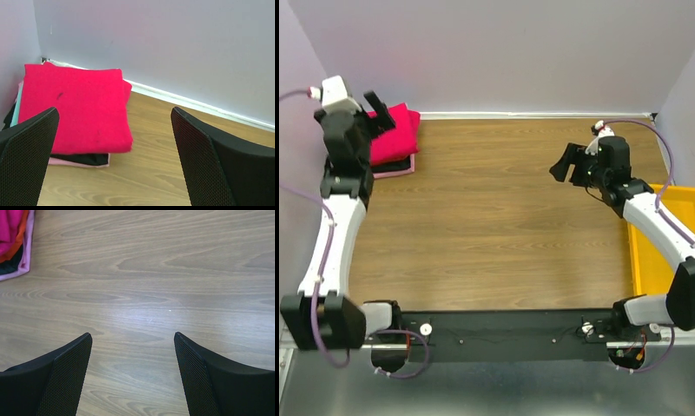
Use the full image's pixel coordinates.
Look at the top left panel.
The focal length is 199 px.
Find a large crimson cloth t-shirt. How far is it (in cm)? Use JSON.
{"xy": [78, 110], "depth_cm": 42.3}
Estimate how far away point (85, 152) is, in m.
0.386
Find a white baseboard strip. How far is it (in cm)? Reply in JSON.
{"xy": [186, 101], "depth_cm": 65.0}
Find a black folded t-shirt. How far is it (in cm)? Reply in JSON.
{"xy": [80, 157], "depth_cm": 42.5}
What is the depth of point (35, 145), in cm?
11.1
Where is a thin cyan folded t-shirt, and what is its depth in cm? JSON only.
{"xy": [17, 104], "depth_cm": 42.1}
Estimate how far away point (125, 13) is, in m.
0.467
